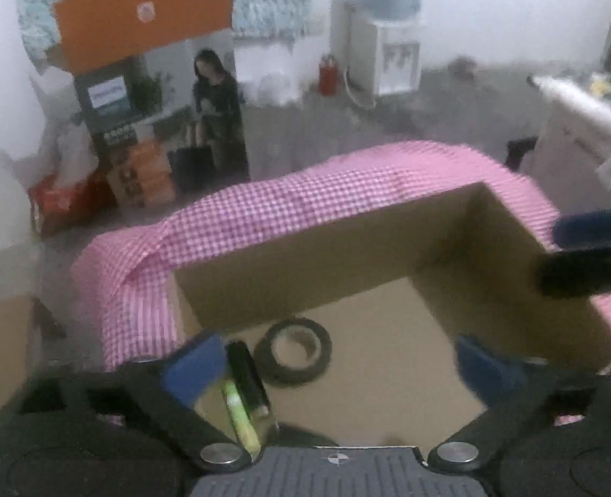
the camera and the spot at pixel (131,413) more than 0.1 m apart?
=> no
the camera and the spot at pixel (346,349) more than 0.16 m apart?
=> yes
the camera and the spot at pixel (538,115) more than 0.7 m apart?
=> yes
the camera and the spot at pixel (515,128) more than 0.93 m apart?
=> yes
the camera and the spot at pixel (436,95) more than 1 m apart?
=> yes
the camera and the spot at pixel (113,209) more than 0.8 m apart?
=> yes
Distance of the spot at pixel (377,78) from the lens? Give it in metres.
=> approximately 1.58 m
